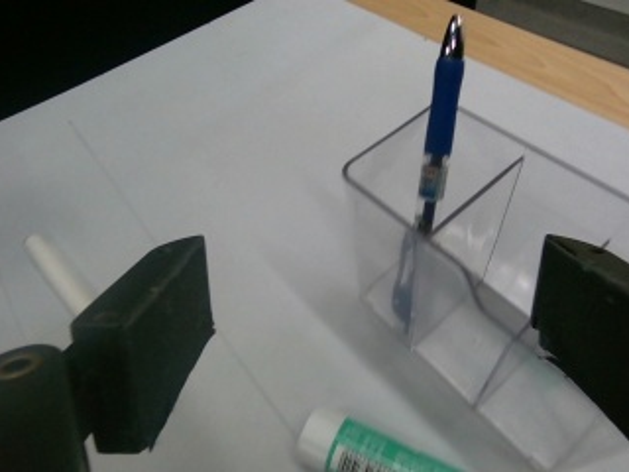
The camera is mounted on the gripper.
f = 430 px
Q: What's the length of the vector from the blue pen at (439, 118) to the white stick at (61, 270)?
A: Roughly 24.4 centimetres.
Q: i need the depth for the white stick at (61, 270)
A: Roughly 27.6 centimetres.
Q: delta depth point (295, 95) vs the blue pen at (439, 118)?
A: Roughly 19.4 centimetres.
Q: Next: point (337, 388) or the green-and-white tube at (370, 447), which is closer to the camera?
A: The green-and-white tube at (370, 447).
Q: depth of point (280, 126)
A: Roughly 34.4 centimetres.
